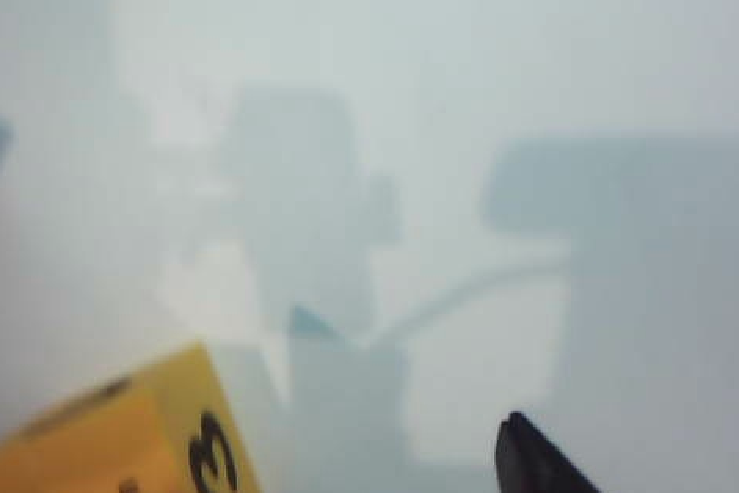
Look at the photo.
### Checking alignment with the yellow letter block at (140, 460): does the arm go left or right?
left

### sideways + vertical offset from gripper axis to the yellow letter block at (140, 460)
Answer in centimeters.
left: 2.6 centimeters, then down: 4.9 centimeters

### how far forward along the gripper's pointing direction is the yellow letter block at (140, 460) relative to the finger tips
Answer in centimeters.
3.1 centimeters

